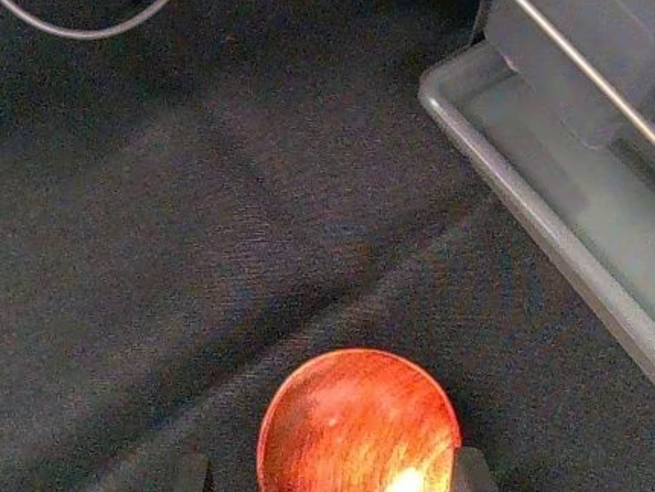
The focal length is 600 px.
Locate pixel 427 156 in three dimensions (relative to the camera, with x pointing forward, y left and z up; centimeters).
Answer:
(24.7, -4.0, 3.7)

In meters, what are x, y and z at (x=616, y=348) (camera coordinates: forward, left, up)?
(0.217, -0.102, -0.036)

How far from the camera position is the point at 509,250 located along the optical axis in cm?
23.1

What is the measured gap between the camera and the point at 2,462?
209 mm

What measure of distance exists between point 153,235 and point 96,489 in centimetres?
9.8

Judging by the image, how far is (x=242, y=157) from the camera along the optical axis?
251 millimetres

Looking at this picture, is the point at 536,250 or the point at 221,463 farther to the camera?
the point at 536,250

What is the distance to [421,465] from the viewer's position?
18.8 cm

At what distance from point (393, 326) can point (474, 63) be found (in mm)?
110

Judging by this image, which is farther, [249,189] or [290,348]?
[249,189]

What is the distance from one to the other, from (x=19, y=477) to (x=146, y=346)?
64 mm

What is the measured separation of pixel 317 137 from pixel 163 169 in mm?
66

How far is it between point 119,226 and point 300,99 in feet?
0.31

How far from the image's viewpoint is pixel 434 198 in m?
0.24

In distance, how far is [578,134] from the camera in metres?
0.21

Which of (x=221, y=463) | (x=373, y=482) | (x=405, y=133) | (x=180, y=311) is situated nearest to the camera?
(x=373, y=482)

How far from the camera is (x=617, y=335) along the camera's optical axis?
0.709 feet

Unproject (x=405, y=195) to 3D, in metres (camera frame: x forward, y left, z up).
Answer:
(0.242, -0.031, 0.020)

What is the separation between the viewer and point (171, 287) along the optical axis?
232 mm

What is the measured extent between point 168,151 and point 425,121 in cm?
10.9

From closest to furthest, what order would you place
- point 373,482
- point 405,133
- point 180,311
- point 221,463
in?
point 373,482, point 221,463, point 180,311, point 405,133

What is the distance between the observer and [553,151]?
0.23m

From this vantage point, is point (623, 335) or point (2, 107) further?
point (2, 107)
